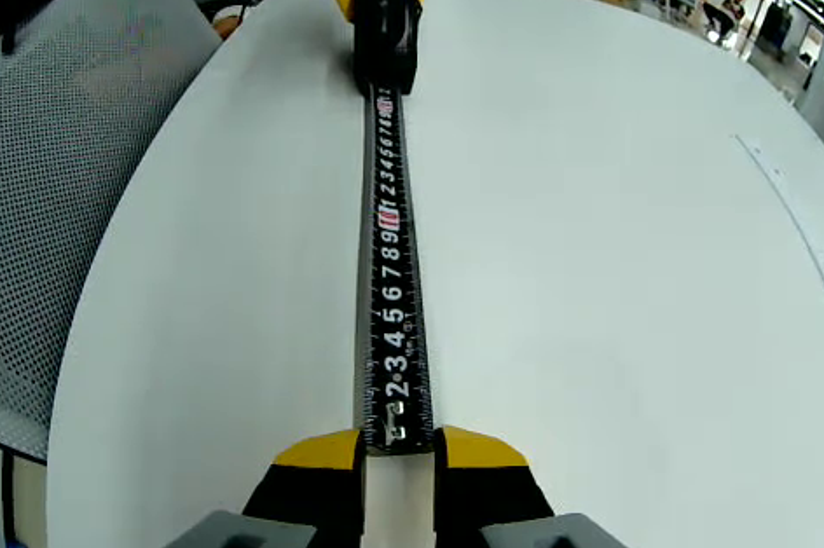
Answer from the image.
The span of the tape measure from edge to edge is 2.4cm.
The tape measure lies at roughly 11.5cm from the camera.
